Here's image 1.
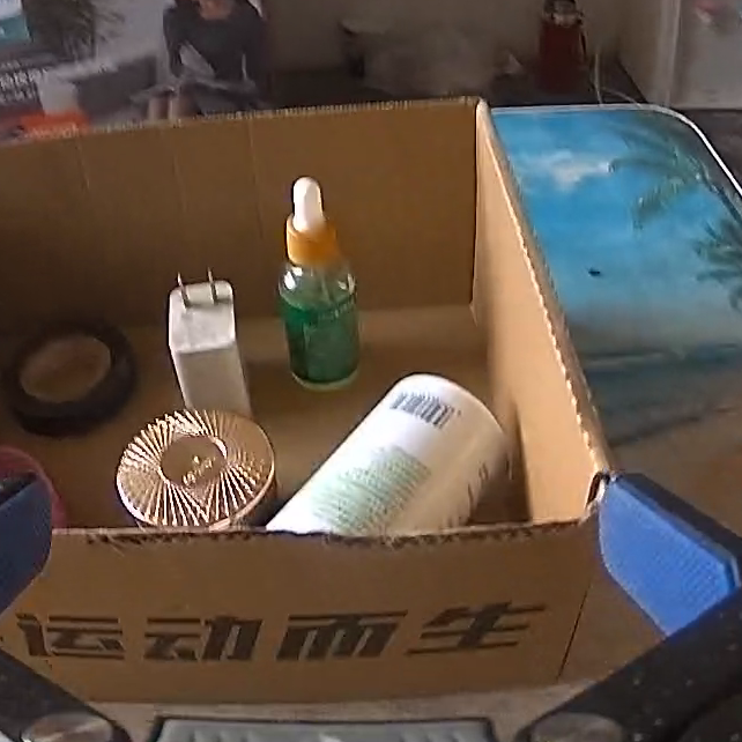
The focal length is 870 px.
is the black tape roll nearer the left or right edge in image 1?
Left.
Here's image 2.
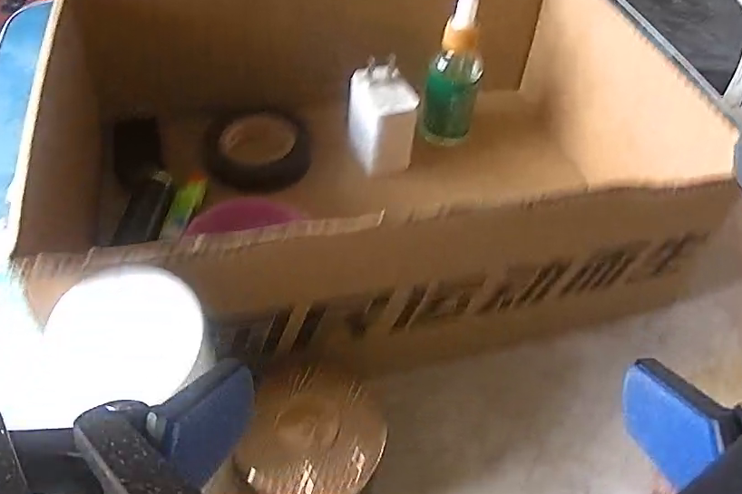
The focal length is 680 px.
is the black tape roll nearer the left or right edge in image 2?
Left.
